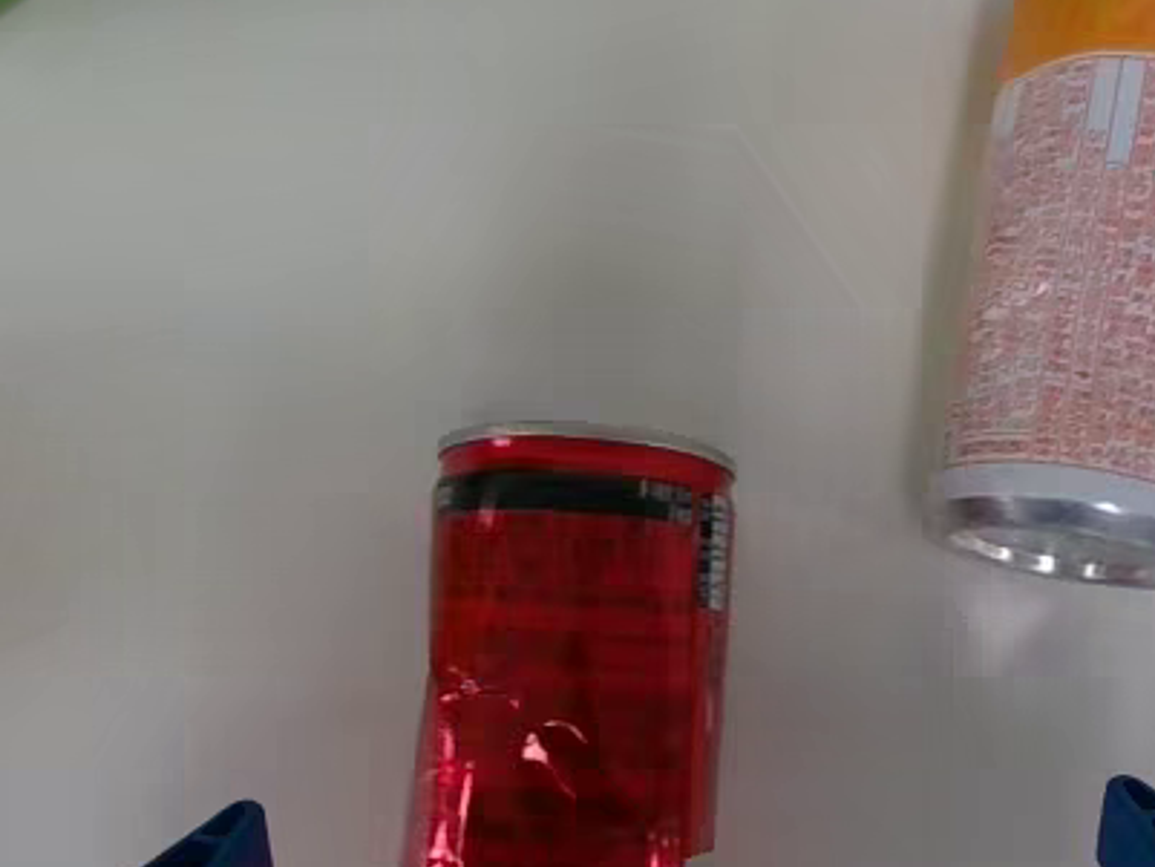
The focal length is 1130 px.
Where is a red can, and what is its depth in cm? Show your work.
Position in the image: (568, 776)
Endpoints: (416, 773), (715, 798)
Span in pixels = √((715 - 416)² + (798 - 773)²) = 300 px
Real span ≈ 4.6 cm
Distance from the camera = focal length · real span / span in pixels = 1130 · 4.6 / 300 = 17.3 cm
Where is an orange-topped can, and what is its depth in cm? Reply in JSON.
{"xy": [1133, 257], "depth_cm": 19.2}
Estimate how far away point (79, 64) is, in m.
0.231
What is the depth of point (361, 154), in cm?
23.3
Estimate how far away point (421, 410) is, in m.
0.225
